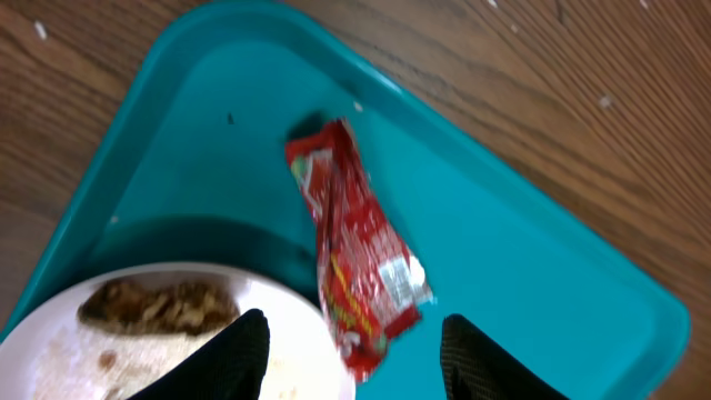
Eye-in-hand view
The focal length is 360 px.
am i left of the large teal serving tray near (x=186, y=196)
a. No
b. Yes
a. No
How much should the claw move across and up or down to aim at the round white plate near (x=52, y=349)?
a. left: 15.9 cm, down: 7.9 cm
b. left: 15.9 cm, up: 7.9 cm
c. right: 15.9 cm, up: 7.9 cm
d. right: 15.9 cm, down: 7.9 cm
a. left: 15.9 cm, down: 7.9 cm
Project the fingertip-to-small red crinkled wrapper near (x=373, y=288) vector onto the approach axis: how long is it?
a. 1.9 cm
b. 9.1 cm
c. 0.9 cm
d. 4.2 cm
b. 9.1 cm
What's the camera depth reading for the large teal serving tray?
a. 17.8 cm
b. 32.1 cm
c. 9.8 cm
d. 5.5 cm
a. 17.8 cm
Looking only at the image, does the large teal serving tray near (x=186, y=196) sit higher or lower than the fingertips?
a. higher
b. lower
a. higher
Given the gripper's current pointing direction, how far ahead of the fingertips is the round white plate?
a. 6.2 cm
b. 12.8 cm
a. 6.2 cm
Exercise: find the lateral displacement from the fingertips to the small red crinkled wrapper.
right: 0.9 cm
